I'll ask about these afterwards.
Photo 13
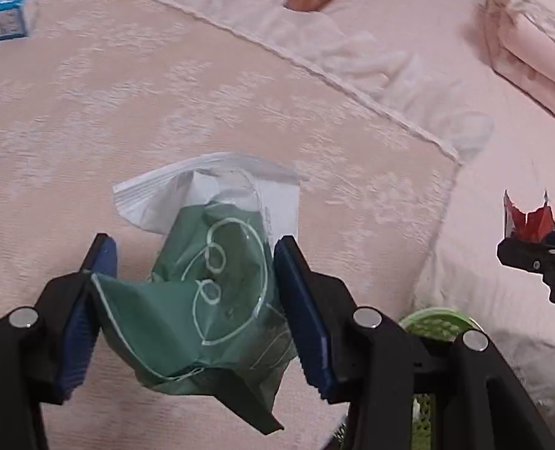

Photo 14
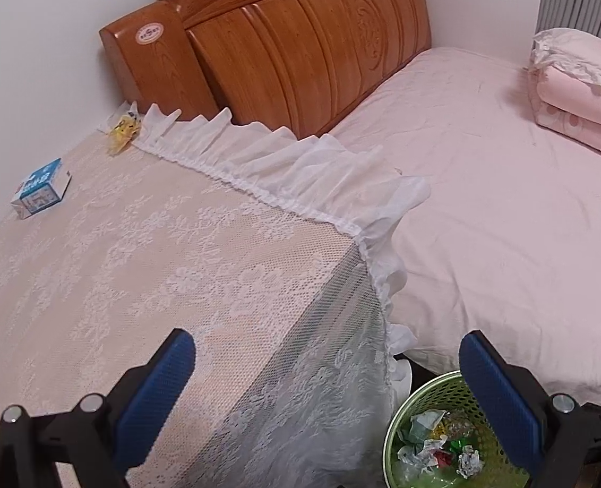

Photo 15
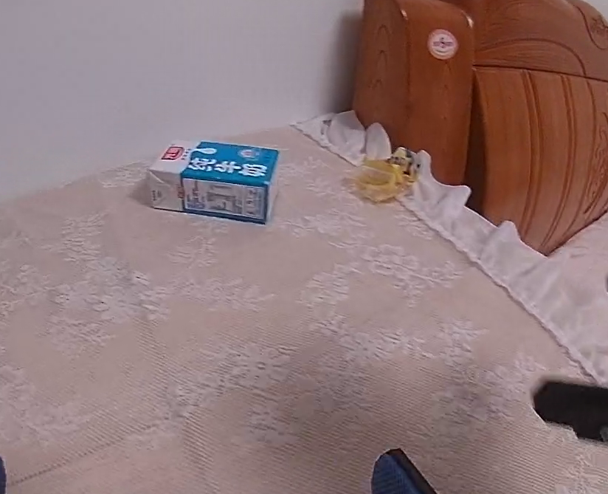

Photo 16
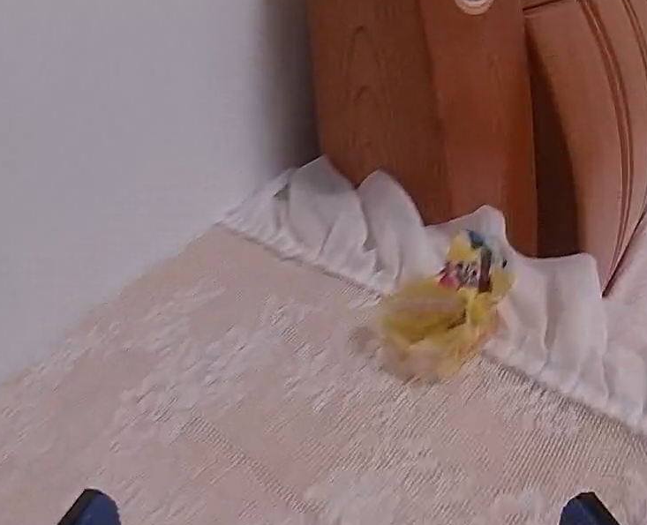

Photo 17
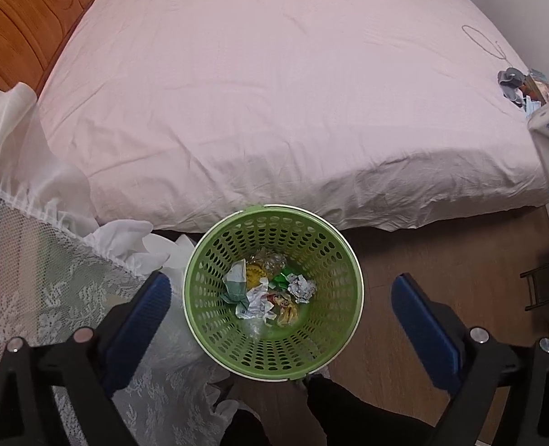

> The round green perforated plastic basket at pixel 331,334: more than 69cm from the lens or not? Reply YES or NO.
NO
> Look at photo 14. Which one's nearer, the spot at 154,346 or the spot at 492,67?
the spot at 154,346
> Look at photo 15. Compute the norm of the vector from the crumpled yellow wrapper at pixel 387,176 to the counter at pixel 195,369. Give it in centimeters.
around 27.3cm
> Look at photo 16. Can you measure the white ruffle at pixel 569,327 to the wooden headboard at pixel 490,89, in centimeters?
around 16.2cm
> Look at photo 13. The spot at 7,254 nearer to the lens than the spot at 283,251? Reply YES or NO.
NO
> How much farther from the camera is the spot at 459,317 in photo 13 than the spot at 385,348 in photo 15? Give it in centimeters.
27.1cm
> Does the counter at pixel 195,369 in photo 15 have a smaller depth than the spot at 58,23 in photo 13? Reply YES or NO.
YES
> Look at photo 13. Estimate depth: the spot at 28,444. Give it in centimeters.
around 4.2cm
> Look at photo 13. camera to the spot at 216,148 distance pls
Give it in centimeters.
around 27.1cm
